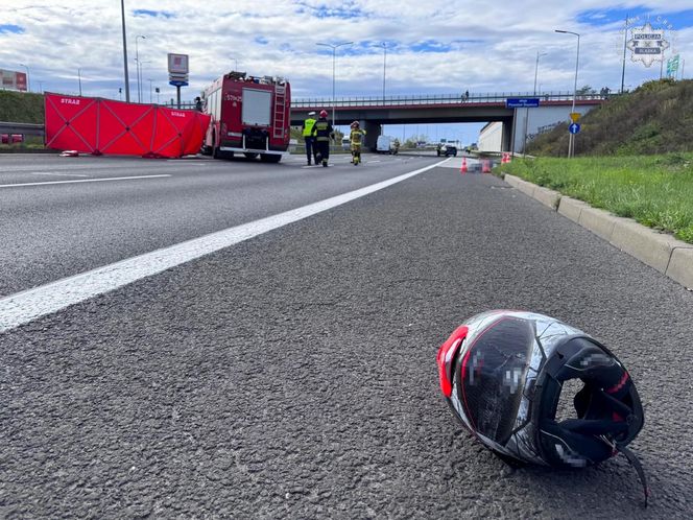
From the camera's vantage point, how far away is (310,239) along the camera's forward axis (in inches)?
201

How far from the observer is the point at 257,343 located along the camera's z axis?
8.16 ft

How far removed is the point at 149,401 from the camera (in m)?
1.91

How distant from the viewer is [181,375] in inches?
83.6

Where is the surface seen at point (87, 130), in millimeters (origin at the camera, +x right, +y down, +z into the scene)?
(-9141, -4580, 20516)

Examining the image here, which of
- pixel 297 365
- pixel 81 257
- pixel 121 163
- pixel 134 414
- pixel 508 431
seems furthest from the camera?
pixel 121 163

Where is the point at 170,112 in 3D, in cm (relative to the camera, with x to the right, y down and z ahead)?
(-655, -550, 2169)

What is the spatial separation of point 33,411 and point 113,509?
597mm

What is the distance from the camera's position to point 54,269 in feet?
11.8

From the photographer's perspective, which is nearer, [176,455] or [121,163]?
[176,455]

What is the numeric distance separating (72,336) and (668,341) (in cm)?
271

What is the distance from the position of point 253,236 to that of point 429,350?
9.53 ft

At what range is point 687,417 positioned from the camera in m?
2.00

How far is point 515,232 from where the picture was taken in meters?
6.14

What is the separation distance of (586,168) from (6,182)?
484 inches

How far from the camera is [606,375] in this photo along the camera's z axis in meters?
1.44

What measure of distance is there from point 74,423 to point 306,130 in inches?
769

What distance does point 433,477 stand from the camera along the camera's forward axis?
158 centimetres

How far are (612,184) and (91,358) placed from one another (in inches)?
330

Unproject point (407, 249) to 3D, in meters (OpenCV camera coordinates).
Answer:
(0.51, -0.09, 4.86)

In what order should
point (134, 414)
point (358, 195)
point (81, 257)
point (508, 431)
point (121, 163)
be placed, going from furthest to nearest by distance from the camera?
point (121, 163), point (358, 195), point (81, 257), point (134, 414), point (508, 431)

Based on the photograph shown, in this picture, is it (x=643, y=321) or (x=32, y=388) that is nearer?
(x=32, y=388)
